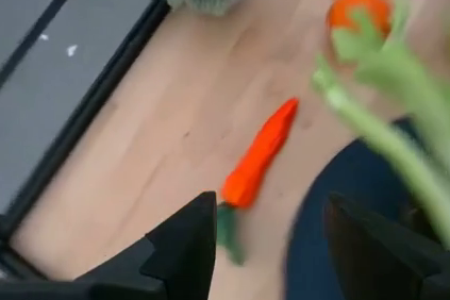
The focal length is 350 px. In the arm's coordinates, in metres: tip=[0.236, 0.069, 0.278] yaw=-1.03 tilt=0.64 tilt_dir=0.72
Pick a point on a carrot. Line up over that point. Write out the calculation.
Carrot: at (259, 152)
Going straight down, the gripper lands at: (290, 232)
Gap right in the image ≈ -0.033 m
Gap up in the image ≈ 0.087 m
Image right, in the arm's axes = (cos(yaw), sin(yaw)) = (cos(-1.03), sin(-1.03)) = (0.515, -0.857)
Image up, in the arm's axes = (-sin(yaw), cos(yaw)) = (0.857, 0.515)
Move = gap right × image right + gap up × image up = -0.033 × (0.515, -0.857) + 0.087 × (0.857, 0.515) = (0.058, 0.073) m
Goal = tip + move = (0.236, 0.069) + (0.058, 0.073) = (0.294, 0.142) m
Length of the move = √(0.058² + 0.073²) = 0.093 m
Lined up before the move (within 0.02 m)? 0.093 ≥ 0.02, so no
